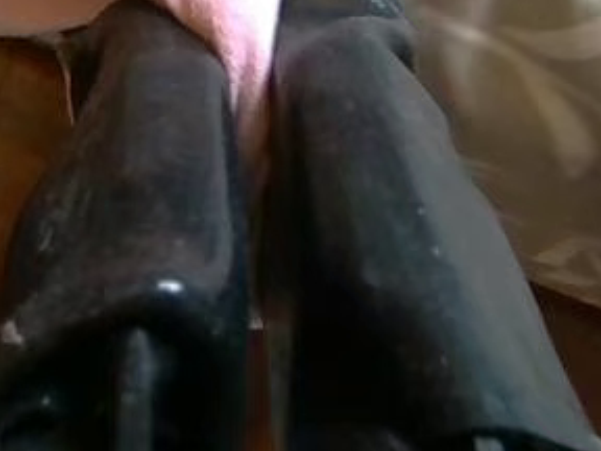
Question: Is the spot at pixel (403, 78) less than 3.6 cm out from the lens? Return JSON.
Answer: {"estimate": false}

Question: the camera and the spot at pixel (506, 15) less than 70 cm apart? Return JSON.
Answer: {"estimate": true}

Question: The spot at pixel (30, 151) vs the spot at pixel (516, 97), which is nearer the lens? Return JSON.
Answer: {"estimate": "spot at pixel (516, 97)"}

